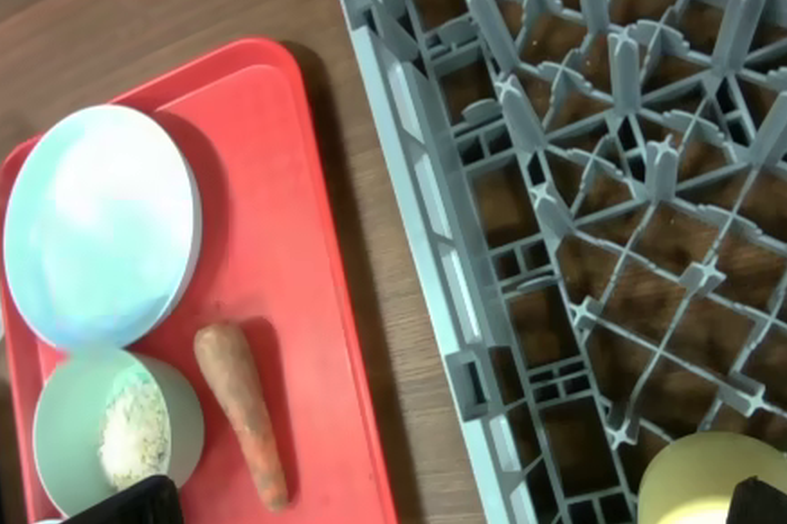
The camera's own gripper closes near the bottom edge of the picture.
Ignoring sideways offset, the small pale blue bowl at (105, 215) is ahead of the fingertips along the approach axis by 35.0 centimetres.
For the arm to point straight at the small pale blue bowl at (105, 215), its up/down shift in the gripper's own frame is 5.9 centimetres down.
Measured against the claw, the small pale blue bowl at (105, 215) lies left.
